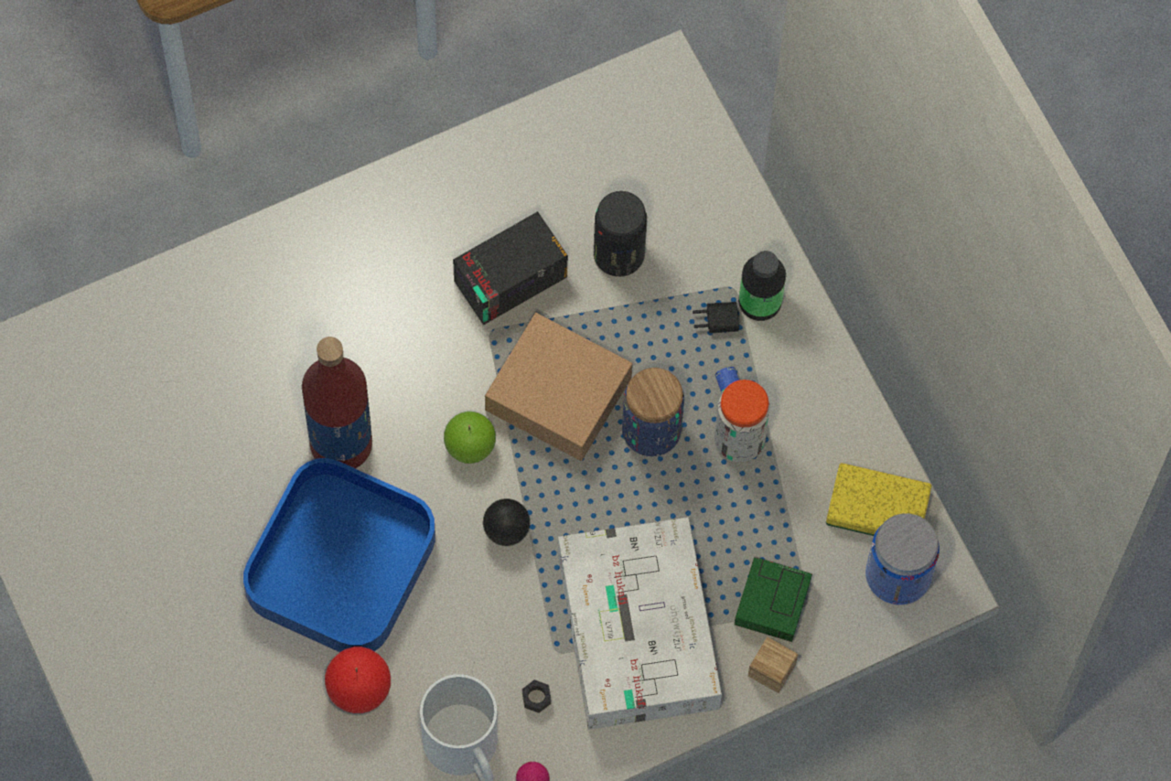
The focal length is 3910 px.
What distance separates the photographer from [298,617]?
4.630 m

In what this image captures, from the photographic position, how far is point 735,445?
183.43 inches

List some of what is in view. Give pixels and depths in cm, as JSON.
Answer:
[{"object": "jar", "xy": [902, 559], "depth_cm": 454.8}]

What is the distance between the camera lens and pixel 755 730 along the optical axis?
17.807 feet

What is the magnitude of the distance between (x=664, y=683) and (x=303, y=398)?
0.536 metres

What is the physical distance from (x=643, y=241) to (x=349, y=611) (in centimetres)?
57.3

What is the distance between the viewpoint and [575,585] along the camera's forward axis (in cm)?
459.0

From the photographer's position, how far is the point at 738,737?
5.423 metres

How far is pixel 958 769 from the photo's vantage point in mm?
5411

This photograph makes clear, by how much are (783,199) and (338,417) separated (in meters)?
1.141

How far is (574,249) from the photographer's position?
4813 mm

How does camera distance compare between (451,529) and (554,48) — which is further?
(554,48)

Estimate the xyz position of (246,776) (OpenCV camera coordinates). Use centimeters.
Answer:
(-39.5, 45.1, 456.1)

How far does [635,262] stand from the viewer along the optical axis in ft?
15.650

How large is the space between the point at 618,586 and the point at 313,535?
377 mm

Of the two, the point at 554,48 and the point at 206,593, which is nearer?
the point at 206,593

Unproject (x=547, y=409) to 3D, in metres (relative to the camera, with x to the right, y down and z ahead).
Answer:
(-0.045, 0.022, 4.680)

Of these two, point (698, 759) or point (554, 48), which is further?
point (554, 48)
